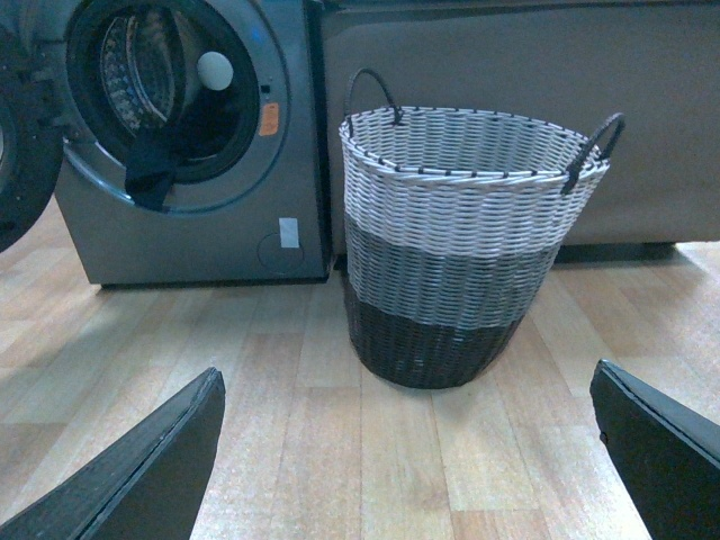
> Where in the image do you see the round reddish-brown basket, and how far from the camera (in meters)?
The camera can't see the round reddish-brown basket from here.
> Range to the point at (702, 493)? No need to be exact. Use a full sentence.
From the lens, the point at (702, 493) is about 0.07 m away.
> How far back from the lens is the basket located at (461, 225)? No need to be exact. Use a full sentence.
As far as I can tell, the basket located at (461, 225) is 0.64 m from the camera.
